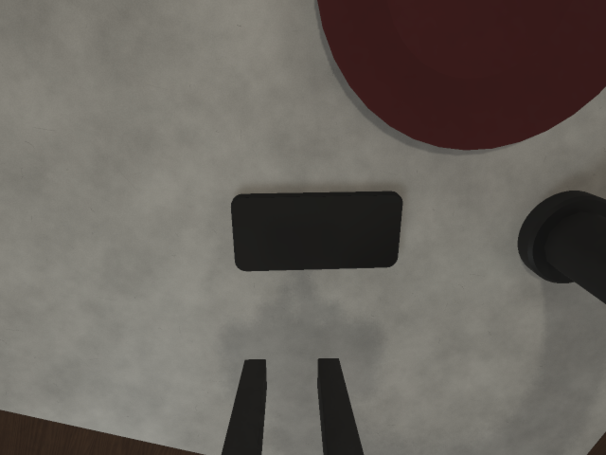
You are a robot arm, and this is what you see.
| depth reading for the surface at [381, 134] | 34.4 centimeters. |
| farther target (the surface at [301, 436], the surface at [146, 215]) | The surface at [301, 436]. |
| depth at the phone at [316, 230] | 36.4 centimeters. |
| Euclidean distance the surface at [381, 134] to the phone at [316, 230] | 10.3 centimeters. |
| the surface at [115, 344] distance from the surface at [146, 215] | 14.9 centimeters. |
